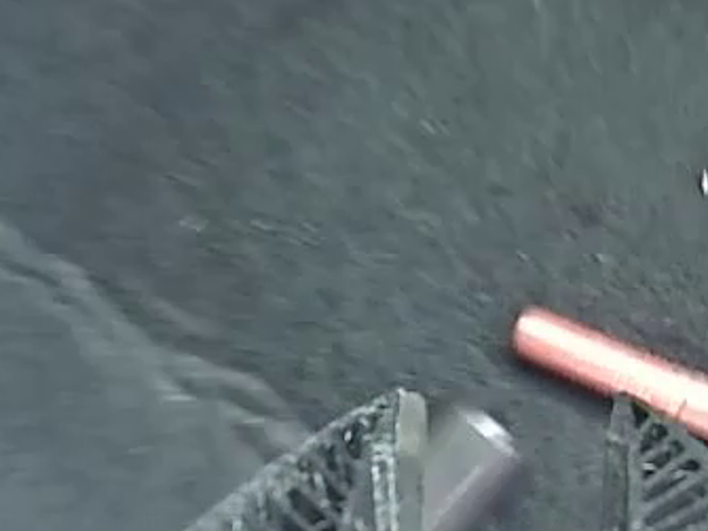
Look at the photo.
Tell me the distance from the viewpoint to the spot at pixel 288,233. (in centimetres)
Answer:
18.4 centimetres from the camera.
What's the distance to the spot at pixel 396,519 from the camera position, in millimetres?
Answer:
Depth: 119 millimetres.
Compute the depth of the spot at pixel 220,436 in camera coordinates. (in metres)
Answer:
0.181 metres from the camera.
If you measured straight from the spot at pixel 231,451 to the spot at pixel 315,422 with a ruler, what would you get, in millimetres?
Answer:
The distance is about 17 millimetres.
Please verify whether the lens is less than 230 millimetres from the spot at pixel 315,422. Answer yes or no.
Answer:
yes
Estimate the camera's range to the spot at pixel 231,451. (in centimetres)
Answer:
18.0 centimetres.
